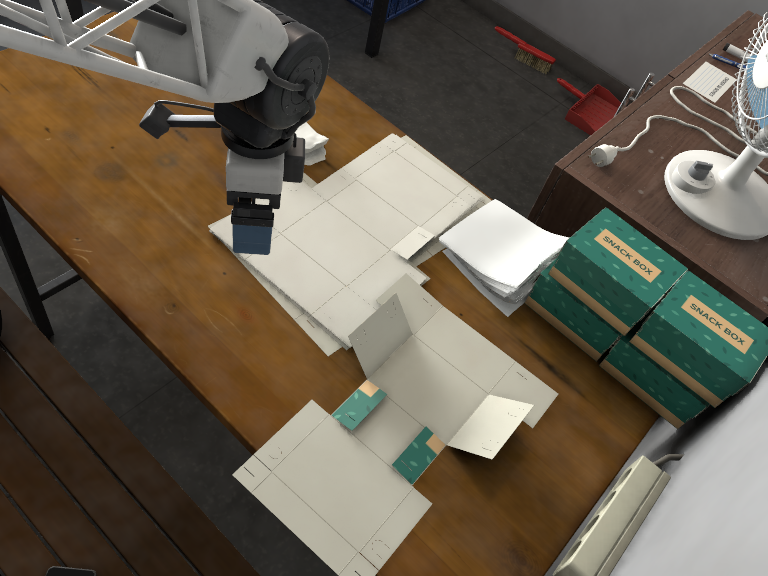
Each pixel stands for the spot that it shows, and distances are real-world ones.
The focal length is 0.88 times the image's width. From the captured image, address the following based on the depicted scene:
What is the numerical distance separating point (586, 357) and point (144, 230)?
0.684 meters

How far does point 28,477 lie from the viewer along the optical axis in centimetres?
106.2

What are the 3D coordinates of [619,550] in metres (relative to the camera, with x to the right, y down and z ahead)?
(0.275, 0.307, 0.796)

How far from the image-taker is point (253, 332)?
37.02 inches

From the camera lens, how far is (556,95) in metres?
2.695

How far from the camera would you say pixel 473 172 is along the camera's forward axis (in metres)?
2.340

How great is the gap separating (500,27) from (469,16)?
0.681ft

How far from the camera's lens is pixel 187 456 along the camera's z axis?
5.192 ft

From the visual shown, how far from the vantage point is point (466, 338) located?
99.8cm

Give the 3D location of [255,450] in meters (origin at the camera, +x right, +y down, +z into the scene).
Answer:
(-0.159, 0.201, 0.843)

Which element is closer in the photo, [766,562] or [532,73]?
[766,562]

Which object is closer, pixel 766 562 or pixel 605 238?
pixel 766 562

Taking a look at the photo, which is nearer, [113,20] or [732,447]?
[113,20]

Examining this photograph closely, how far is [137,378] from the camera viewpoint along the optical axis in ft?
5.492

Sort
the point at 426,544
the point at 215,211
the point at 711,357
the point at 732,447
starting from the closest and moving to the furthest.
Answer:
the point at 732,447 < the point at 426,544 < the point at 711,357 < the point at 215,211

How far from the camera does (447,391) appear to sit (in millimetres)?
939

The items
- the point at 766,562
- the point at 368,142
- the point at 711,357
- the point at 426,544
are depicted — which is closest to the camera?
the point at 766,562

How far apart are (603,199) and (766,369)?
40.8cm

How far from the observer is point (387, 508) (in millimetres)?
828

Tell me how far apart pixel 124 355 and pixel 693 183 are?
1341 millimetres

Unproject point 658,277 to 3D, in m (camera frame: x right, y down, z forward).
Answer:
(0.375, -0.014, 0.931)

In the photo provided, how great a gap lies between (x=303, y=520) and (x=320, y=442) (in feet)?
0.328

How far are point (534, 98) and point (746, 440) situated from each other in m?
2.163
